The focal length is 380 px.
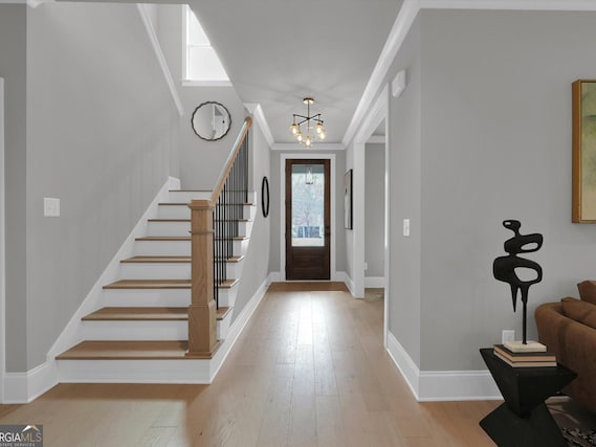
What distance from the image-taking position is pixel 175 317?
298 centimetres

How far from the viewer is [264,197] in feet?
19.6

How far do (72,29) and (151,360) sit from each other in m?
2.51

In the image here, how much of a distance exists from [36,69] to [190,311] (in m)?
1.88

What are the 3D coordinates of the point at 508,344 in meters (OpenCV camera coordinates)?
(1.09, 0.63, 1.92)

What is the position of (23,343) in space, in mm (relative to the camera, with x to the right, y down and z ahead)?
(-1713, 753, 2433)

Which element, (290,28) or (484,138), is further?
(290,28)

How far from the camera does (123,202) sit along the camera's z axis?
12.3ft

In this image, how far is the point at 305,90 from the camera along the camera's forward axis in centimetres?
416

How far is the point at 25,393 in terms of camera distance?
2421 mm

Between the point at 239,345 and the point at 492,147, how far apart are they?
2627 mm

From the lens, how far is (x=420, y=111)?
239 cm

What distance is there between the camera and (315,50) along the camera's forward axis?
3.22 metres

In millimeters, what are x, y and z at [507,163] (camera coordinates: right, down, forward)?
(1346, -384, 2390)

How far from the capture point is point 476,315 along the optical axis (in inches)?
93.9

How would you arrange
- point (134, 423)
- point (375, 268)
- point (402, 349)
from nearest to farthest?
point (134, 423)
point (402, 349)
point (375, 268)

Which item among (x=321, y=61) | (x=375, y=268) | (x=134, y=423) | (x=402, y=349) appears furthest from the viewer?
(x=375, y=268)

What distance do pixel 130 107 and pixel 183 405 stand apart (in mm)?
2894

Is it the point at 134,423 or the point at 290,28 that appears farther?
the point at 290,28

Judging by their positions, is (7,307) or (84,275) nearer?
(7,307)

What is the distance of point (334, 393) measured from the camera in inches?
97.9

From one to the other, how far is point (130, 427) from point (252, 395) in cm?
73

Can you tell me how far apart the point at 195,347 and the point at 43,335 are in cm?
98
